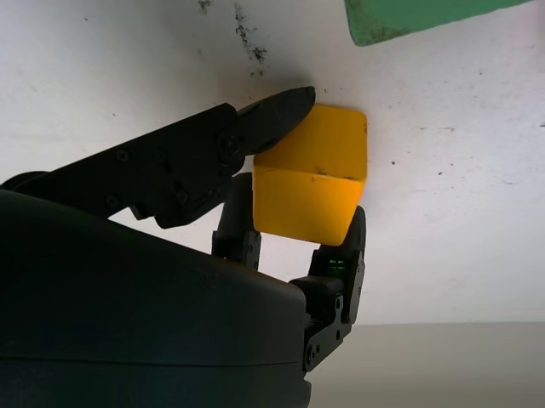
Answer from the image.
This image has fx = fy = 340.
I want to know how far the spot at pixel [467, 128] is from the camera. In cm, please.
Around 18.0 cm
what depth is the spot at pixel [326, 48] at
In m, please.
Around 0.140 m
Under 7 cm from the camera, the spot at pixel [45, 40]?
No
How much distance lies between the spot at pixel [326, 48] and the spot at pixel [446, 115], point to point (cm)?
Around 7.6 cm
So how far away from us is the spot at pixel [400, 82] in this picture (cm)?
Around 15.4 cm
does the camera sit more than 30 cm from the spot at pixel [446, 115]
No
